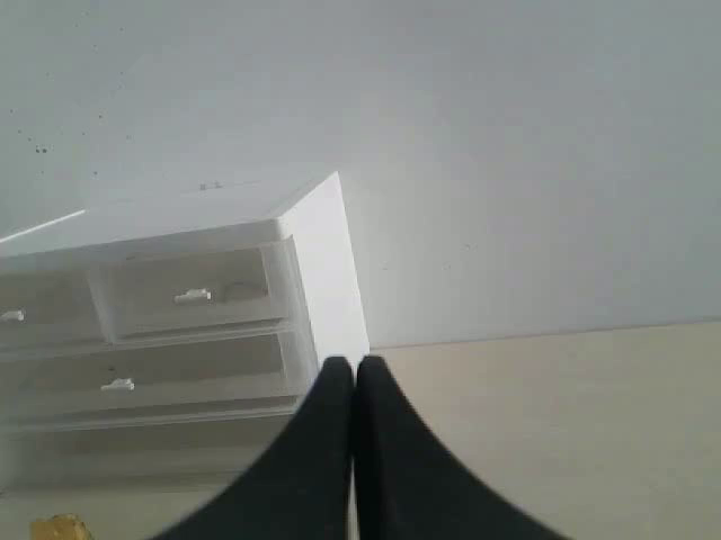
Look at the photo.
| front-most of the spot at pixel 151,174, the spot at pixel 143,306 | spot at pixel 143,306 |
| the spot at pixel 329,486 camera distance (mm) | 70 |
| depth at the spot at pixel 346,313 (mm) | 610 |
| the spot at pixel 633,237 camera depth (mm) | 622 |
| the spot at pixel 452,422 distance to camera (mm) | 541 |
